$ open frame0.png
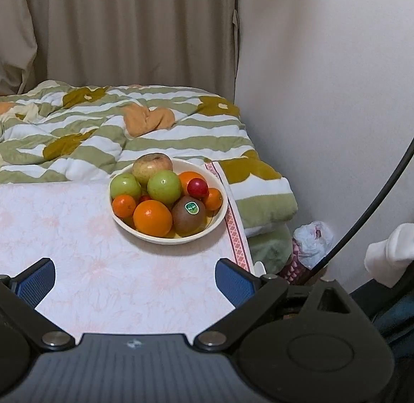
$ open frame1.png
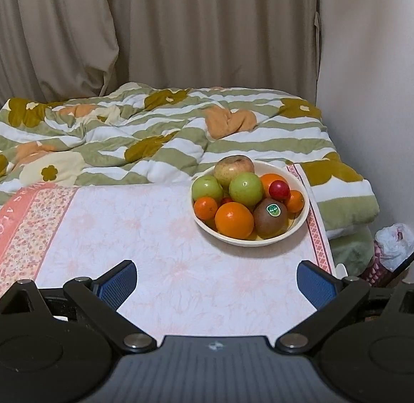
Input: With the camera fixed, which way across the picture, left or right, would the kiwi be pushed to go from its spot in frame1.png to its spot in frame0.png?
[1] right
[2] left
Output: 2
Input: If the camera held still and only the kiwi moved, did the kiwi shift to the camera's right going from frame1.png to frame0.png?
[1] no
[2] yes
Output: 1
